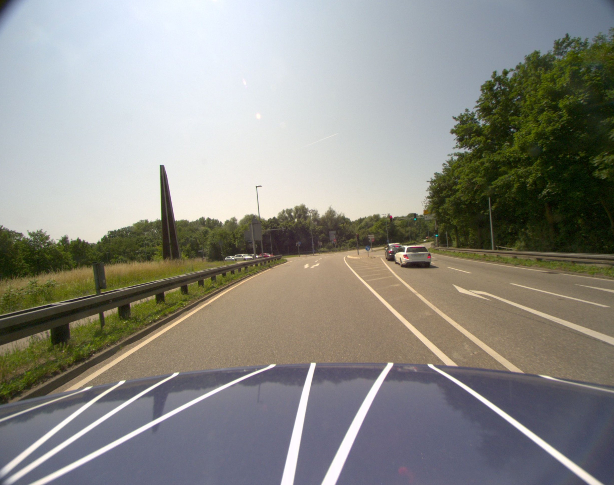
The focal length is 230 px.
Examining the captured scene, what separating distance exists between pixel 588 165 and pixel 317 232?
6739cm

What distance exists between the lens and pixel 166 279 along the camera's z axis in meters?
14.3

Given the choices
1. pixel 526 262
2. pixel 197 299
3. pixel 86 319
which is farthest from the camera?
pixel 526 262

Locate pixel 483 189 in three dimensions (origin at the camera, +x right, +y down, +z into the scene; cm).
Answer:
(1421, -426, 1807)

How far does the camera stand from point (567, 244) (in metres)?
14.3

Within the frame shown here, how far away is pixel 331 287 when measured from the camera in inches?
363

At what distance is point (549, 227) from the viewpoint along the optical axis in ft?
50.7

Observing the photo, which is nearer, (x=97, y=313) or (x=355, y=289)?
(x=97, y=313)

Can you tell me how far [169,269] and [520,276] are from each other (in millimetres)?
22135

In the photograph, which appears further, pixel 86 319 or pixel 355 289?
pixel 355 289

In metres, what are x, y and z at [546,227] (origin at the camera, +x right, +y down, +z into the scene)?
(16.90, -1.02, 15.67)

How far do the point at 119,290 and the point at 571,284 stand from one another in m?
18.6

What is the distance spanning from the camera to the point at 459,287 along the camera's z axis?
26.2 feet

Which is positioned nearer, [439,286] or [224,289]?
[439,286]

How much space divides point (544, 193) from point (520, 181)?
139cm

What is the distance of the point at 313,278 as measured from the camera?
12218 mm

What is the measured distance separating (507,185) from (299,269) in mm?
14433

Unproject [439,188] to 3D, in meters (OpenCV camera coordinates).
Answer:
(16.14, -6.49, 27.65)

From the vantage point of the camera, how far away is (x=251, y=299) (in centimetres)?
778

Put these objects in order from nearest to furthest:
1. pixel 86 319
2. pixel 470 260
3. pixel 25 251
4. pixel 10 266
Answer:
pixel 86 319 → pixel 470 260 → pixel 10 266 → pixel 25 251

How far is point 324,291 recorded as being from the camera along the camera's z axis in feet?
28.2

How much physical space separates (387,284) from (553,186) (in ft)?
33.8

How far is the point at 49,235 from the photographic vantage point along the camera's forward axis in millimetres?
57903
